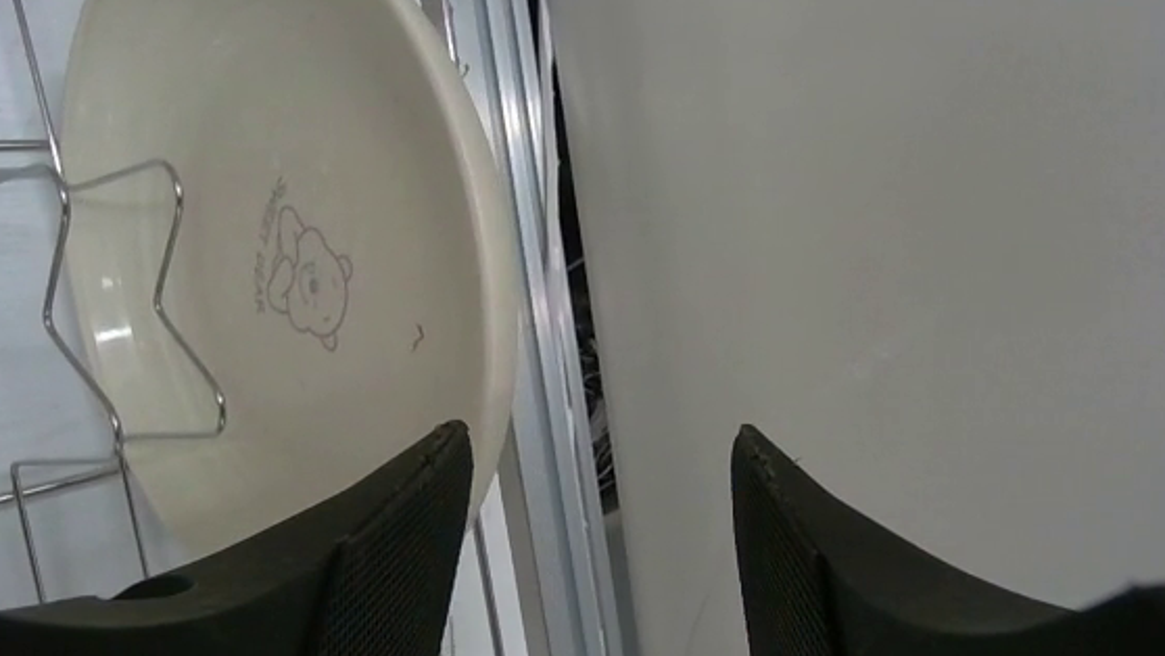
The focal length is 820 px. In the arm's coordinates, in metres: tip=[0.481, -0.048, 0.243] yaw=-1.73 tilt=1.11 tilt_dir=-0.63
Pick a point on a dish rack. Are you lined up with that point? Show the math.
Dish rack: at (36, 475)
Going straight down, the gripper lands at: (368, 422)
Offset right in the image ≈ -0.060 m
Offset up in the image ≈ -0.022 m
Image right, in the arm's axes = (cos(yaw), sin(yaw)) = (cos(-1.73), sin(-1.73)) = (-0.159, -0.987)
Image up, in the arm's axes = (-sin(yaw), cos(yaw)) = (0.987, -0.159)
Move = offset right · image right + offset up · image up = -0.060 · (-0.159, -0.987) + (-0.022) · (0.987, -0.159) = (-0.012, 0.063) m
Target = tip + move = (0.481, -0.048) + (-0.012, 0.063) = (0.469, 0.015) m
Distance to move = √((-0.012)² + 0.063²) = 0.064 m
Lined up (within 0.02 m)? 0.064 ≥ 0.02, so no
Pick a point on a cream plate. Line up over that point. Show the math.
Cream plate: at (249, 53)
Going straight down, the gripper lands at: (368, 422)
Offset right in the image ≈ -0.028 m
Offset up in the image ≈ 0.100 m
Image right, in the arm's axes = (cos(yaw), sin(yaw)) = (cos(-1.73), sin(-1.73)) = (-0.159, -0.987)
Image up, in the arm's axes = (-sin(yaw), cos(yaw)) = (0.987, -0.159)
Move = offset right · image right + offset up · image up = -0.028 · (-0.159, -0.987) + 0.100 · (0.987, -0.159) = (0.103, 0.012) m
Target = tip + move = (0.481, -0.048) + (0.103, 0.012) = (0.584, -0.036) m
Distance to move = √(0.103² + 0.012²) = 0.104 m
Lined up before moving (within 0.02 m)? 0.104 ≥ 0.02, so no
